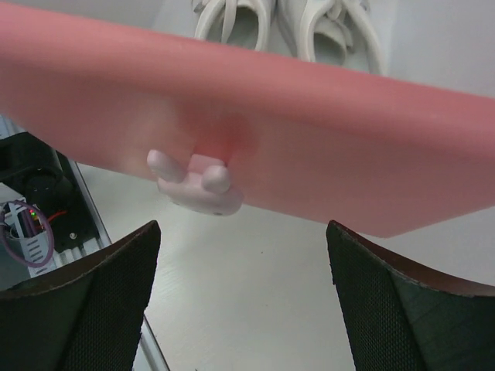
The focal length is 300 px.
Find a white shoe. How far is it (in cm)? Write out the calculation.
Pixel: (234, 22)
Edge pixels: (197, 25), (270, 25)
Span in pixels = 270 - 197 = 73 px
Actual span ~ 5.8 cm
Distance = focal length * actual span / span in pixels = 300 * 5.8 / 73 = 23.8 cm
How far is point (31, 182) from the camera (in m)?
0.425
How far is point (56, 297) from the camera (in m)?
0.068
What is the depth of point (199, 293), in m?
0.476
